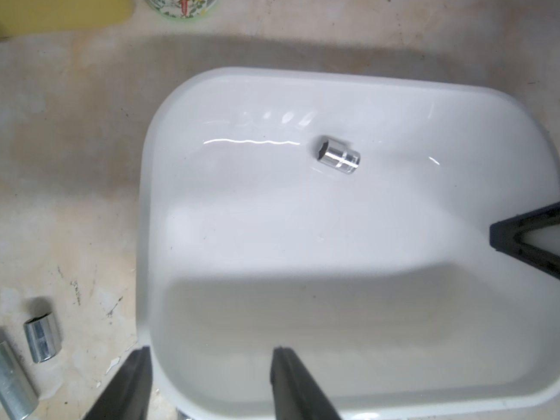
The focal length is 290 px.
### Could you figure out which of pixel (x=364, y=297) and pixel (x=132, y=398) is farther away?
pixel (x=364, y=297)

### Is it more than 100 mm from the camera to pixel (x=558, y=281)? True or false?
True.

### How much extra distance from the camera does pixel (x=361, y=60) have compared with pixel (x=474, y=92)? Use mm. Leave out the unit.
46

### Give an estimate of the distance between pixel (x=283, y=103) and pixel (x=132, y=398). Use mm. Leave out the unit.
159

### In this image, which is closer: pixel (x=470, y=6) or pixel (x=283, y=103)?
pixel (x=283, y=103)

